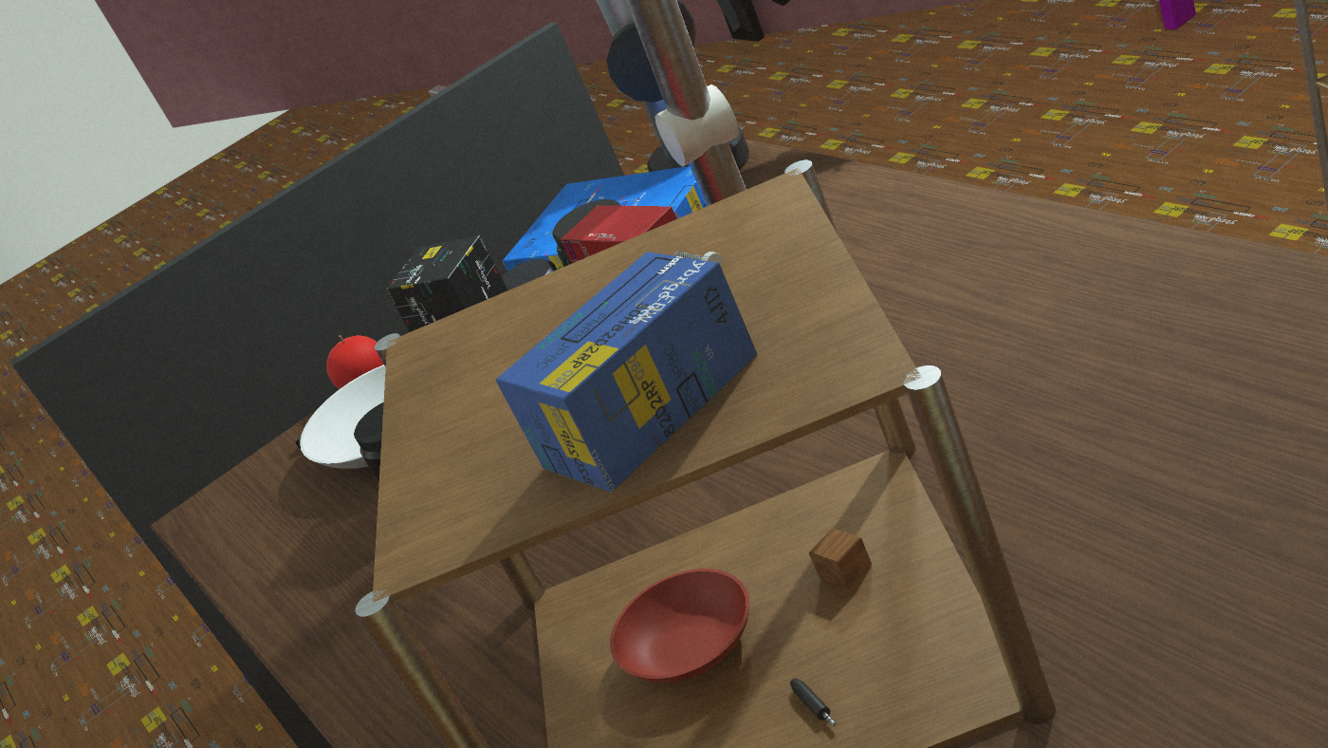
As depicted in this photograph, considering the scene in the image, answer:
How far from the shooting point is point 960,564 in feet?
3.514

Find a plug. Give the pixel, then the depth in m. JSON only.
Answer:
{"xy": [811, 701], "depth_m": 1.003}

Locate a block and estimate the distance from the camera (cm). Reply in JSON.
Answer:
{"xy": [840, 558], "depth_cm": 108.1}

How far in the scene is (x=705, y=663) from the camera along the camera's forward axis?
104.8cm

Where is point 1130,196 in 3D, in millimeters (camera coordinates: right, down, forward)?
(976, -372, 3045)

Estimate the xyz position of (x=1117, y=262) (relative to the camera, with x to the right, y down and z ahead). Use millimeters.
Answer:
(412, -101, 1320)

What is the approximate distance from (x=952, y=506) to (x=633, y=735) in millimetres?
340

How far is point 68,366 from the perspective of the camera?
1.837 metres

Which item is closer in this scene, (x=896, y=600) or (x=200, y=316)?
(x=896, y=600)

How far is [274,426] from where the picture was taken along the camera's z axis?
79.24 inches

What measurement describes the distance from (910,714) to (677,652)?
0.663ft

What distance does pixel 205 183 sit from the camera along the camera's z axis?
219.87 inches

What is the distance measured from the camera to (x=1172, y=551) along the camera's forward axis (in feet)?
3.318

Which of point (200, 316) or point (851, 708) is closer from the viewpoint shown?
point (851, 708)

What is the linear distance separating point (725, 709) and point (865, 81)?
3.210 meters

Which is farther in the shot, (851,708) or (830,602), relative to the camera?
(830,602)

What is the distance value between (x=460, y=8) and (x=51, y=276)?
5.946 feet

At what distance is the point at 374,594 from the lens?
83.4 cm

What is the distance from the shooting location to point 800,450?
1.270 metres
